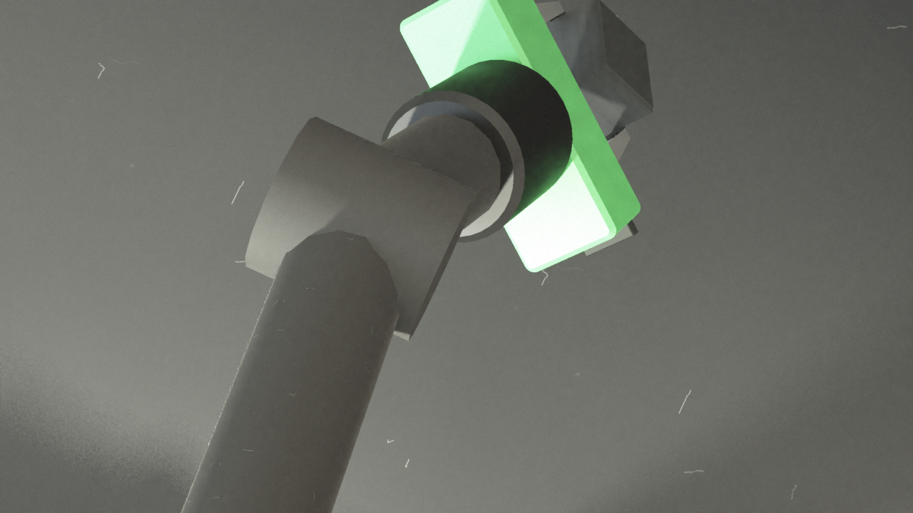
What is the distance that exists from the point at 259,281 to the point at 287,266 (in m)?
0.468

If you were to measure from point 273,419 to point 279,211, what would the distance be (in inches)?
2.83

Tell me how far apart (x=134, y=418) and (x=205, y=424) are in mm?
39

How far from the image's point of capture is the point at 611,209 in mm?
704

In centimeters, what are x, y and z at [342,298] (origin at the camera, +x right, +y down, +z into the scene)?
(-3.4, 1.2, 55.4)

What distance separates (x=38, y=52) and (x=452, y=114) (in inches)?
18.17

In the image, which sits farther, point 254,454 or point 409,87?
point 409,87

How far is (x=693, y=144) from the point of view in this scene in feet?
3.403

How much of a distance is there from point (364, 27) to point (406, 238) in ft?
1.615

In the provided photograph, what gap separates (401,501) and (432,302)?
4.30 inches

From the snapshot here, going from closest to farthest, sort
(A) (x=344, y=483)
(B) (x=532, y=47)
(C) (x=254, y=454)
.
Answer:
(C) (x=254, y=454) < (B) (x=532, y=47) < (A) (x=344, y=483)

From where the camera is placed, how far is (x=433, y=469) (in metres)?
1.023

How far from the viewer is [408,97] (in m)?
1.040

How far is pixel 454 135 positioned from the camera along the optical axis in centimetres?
63.1

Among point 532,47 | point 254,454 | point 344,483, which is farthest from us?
point 344,483

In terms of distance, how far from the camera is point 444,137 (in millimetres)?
626

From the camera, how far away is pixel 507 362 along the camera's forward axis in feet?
3.372

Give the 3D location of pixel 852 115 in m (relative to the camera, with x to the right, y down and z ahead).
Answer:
(0.218, -0.078, 1.038)

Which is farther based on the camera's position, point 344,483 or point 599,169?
point 344,483

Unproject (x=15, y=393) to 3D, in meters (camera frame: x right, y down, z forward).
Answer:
(-0.240, 0.075, 1.027)

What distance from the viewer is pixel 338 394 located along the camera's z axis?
1.770 ft

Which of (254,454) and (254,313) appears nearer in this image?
(254,454)

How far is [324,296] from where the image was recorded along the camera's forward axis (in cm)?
55.4
